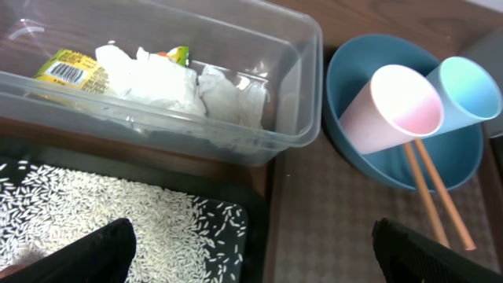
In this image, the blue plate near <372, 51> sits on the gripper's right.
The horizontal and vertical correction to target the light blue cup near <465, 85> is 24.5cm right and 0.3cm up.
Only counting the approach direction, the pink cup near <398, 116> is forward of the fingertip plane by 18.8cm.
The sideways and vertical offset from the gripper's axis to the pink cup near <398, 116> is 15.7cm right and 2.4cm down.
